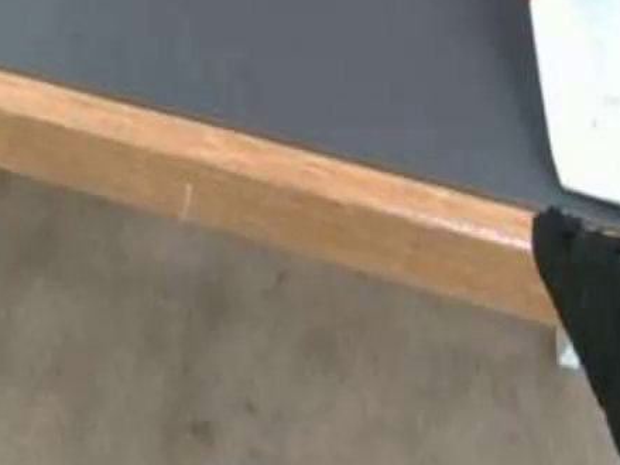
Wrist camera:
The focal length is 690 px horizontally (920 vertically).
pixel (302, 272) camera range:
115.9 cm
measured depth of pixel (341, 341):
109.9 cm
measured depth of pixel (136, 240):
113.3 cm
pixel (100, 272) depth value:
108.7 cm
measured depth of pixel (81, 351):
100.2 cm
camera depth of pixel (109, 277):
108.3 cm
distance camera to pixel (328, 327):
110.8 cm
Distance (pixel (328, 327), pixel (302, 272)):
9.1 cm
